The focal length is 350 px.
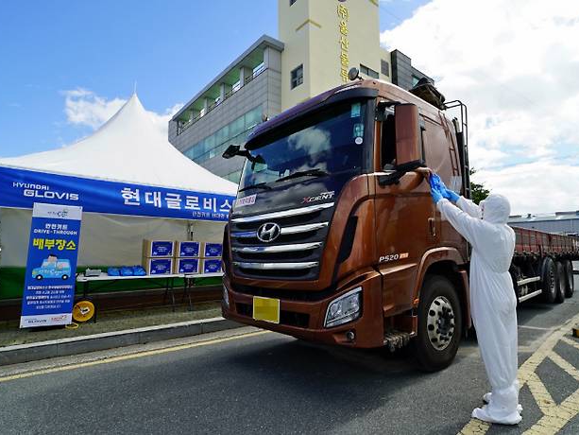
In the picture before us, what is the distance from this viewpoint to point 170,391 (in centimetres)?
315

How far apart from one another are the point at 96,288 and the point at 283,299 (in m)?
5.43

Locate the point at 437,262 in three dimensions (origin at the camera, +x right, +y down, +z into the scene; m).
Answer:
(1.49, 0.45, 3.54)

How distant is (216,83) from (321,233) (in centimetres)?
3152

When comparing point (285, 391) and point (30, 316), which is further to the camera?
point (30, 316)

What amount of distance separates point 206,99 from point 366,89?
33755 millimetres

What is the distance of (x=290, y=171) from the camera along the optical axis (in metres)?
3.49

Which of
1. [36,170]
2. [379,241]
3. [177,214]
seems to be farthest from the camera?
[177,214]

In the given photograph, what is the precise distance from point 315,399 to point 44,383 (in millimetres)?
2729

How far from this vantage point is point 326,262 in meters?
2.77

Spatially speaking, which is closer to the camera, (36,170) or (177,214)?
(36,170)

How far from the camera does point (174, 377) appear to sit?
3518 millimetres

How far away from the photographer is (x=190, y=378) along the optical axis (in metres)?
3.48

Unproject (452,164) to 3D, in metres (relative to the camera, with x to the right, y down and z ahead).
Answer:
(1.90, -0.62, 4.10)

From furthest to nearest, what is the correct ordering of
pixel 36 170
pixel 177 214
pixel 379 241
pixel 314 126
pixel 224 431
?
pixel 177 214 → pixel 36 170 → pixel 314 126 → pixel 379 241 → pixel 224 431

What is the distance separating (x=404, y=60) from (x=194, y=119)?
2129 centimetres

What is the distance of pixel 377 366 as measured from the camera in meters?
3.71

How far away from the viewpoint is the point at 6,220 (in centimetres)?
621

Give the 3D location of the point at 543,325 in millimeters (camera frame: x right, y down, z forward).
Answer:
(4146, 1765, 5785)

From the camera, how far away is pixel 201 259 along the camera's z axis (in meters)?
7.61

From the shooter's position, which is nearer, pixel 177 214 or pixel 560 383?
pixel 560 383

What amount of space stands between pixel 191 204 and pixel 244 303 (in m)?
4.40

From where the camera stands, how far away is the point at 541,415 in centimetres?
263
